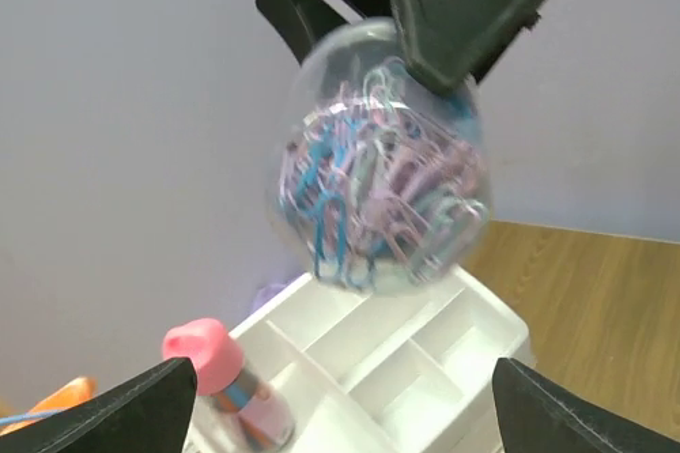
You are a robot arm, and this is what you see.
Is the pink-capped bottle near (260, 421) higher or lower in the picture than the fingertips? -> lower
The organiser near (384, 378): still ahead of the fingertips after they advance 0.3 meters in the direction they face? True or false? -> false
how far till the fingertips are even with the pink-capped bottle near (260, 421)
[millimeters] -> approx. 100 millimeters
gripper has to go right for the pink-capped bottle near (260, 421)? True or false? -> false
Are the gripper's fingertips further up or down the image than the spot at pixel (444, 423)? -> up
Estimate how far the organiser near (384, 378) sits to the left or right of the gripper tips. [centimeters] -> right by 2.0 centimeters
